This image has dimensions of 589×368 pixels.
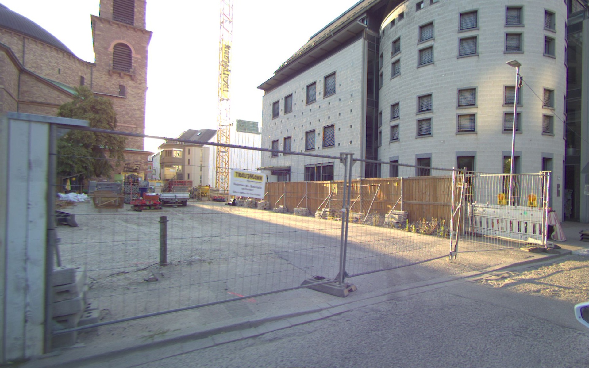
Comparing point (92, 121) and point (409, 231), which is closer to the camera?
point (409, 231)

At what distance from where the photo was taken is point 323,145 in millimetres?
22072

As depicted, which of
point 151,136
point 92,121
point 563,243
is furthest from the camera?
point 92,121

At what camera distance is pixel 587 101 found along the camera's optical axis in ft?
53.9

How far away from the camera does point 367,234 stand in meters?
9.17

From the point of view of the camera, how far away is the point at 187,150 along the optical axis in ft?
262

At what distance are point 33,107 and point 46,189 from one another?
51348 millimetres

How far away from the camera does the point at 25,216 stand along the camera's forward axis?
8.28 feet

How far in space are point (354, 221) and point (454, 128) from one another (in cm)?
701

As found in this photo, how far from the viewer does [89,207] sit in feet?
58.4

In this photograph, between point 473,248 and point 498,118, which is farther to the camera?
point 498,118

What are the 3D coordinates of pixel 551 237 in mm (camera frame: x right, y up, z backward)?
(8275, -1607, -9825)

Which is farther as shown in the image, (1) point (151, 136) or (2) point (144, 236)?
(2) point (144, 236)

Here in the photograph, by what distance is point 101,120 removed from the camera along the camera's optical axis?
3174 cm

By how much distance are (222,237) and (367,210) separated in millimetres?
7970

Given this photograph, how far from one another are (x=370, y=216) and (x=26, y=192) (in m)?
11.8

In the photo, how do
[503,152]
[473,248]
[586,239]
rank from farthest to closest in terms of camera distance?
[503,152] > [586,239] > [473,248]

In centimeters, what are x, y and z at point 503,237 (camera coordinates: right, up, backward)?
(649, -156, -950)

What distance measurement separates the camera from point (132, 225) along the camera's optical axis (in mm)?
10312

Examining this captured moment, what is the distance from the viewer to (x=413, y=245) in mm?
7876

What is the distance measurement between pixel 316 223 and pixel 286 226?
167cm

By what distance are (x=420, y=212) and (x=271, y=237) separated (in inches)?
257

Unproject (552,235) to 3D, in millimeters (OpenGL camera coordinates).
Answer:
(8433, -1559, -9945)
